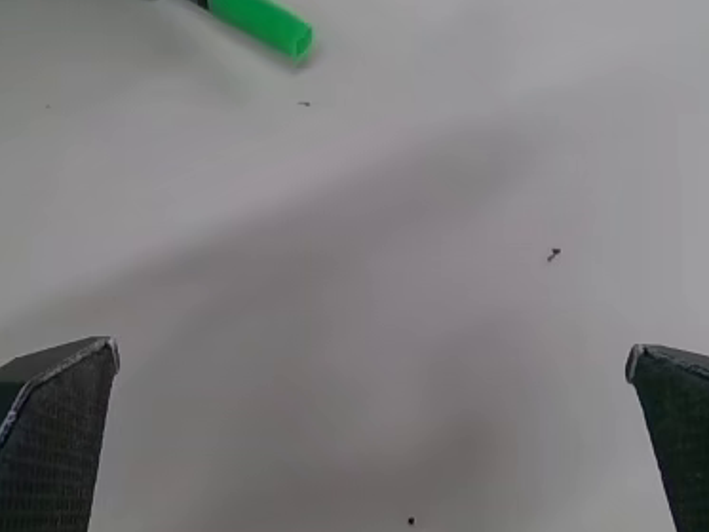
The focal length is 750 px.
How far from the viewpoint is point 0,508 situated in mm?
62

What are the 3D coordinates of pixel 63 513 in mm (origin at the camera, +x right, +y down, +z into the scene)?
(-32, 27, 77)

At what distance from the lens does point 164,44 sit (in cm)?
25.7

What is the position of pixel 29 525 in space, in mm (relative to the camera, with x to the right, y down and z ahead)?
(-31, 25, 67)

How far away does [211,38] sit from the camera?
261mm

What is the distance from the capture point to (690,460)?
0.092m

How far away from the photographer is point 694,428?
9.1 cm

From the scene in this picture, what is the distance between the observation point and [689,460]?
3.60 inches

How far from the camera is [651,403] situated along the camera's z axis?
10.1 cm

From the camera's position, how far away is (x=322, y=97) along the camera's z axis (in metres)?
0.251

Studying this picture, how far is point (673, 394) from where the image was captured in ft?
0.315

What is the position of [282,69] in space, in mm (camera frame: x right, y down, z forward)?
(-25, -66, 257)
